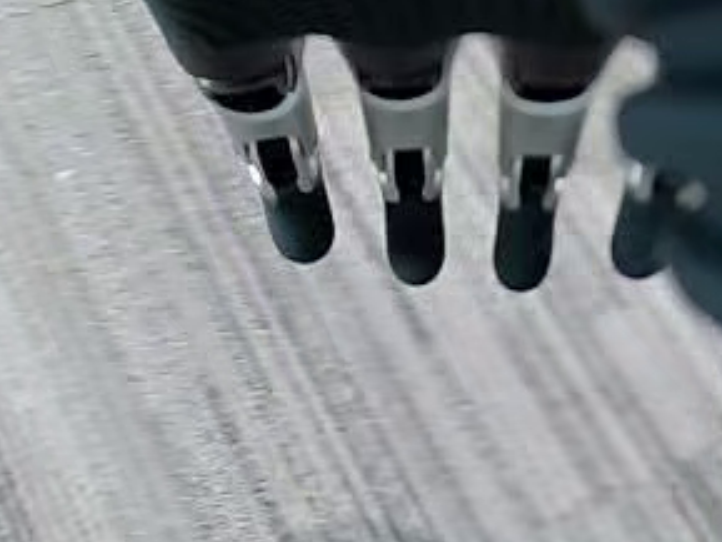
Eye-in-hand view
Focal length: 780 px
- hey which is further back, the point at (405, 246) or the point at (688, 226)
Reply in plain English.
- Looks like the point at (405, 246).
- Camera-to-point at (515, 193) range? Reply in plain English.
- That's 6.8 inches.
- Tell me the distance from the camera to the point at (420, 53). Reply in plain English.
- Around 5.0 inches.
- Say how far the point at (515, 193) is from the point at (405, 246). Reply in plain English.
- Looks like 1.5 inches.
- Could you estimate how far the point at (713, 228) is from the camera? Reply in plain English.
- 2.3 inches from the camera.
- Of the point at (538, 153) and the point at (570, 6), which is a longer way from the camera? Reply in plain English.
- The point at (538, 153), it's more distant.
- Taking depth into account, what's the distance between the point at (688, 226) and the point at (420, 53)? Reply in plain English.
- I get 2.9 inches.
